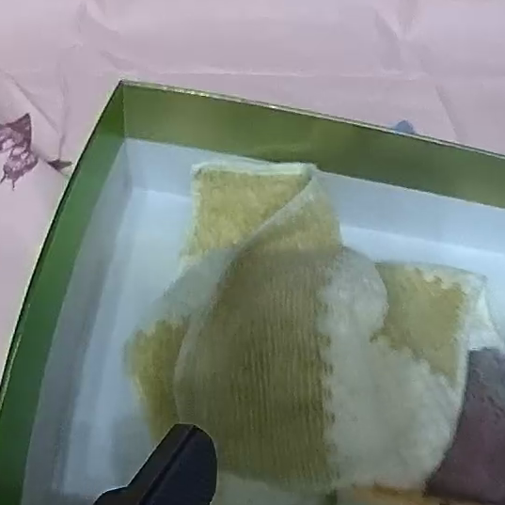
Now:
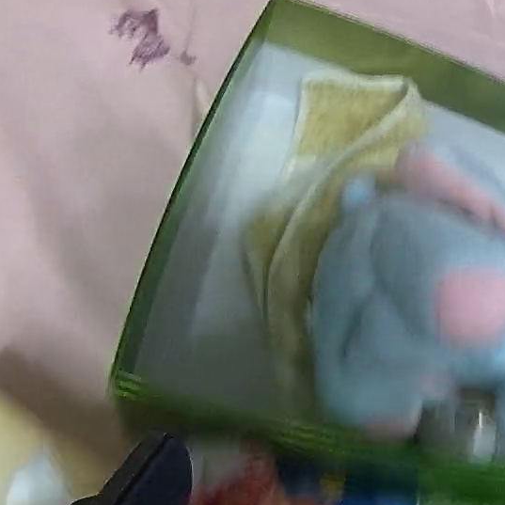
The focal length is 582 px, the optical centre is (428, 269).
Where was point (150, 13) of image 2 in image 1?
[19, 121]
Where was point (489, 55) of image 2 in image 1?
[399, 91]
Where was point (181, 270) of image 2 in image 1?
[69, 406]
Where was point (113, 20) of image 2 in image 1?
out of view
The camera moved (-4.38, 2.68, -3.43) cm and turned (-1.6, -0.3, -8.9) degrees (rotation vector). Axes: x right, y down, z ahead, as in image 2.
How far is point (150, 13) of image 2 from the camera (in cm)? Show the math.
Match in image 1: (19, 121)
Lens distortion: too large to triangulate
Estimated depth ≈ 28.6 cm
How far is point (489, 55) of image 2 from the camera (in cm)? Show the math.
Match in image 1: (399, 91)
Lens distortion: too large to triangulate
Estimated depth ≈ 41.6 cm
